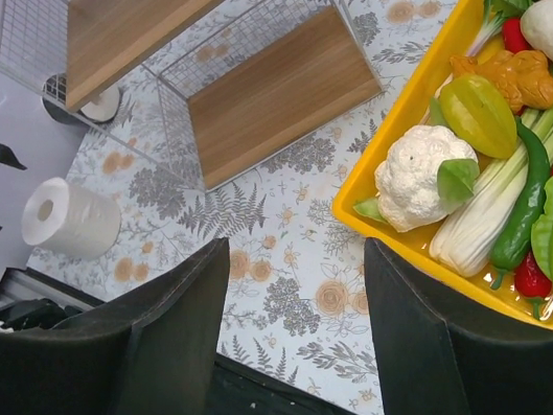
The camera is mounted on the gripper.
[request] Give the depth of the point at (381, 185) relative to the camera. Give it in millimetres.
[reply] I'd say 441 mm.
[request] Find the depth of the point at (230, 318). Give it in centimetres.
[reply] Looks like 54.5 cm.
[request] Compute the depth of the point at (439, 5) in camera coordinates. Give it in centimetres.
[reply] Close to 54.3 cm.
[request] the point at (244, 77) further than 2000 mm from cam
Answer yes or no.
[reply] No
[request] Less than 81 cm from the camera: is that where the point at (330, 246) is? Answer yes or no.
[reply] Yes
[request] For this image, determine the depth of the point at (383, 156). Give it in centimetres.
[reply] Its depth is about 46.1 cm.
